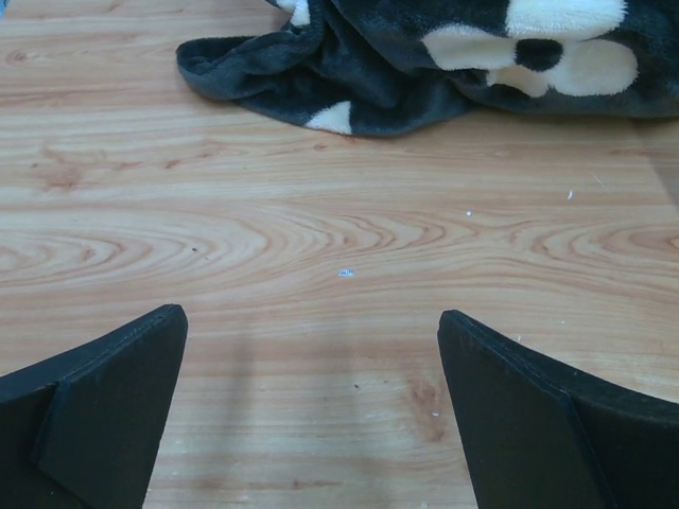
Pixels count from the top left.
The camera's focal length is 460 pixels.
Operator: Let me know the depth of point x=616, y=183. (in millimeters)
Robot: 287 millimeters
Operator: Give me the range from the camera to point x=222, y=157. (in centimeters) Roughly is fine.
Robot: 29 centimeters
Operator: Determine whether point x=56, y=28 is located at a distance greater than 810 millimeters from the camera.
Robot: nope
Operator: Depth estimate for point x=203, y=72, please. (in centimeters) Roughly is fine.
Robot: 29 centimeters
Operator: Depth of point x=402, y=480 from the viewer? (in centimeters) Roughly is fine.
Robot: 20 centimeters
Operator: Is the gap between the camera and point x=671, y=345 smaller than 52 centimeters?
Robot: yep
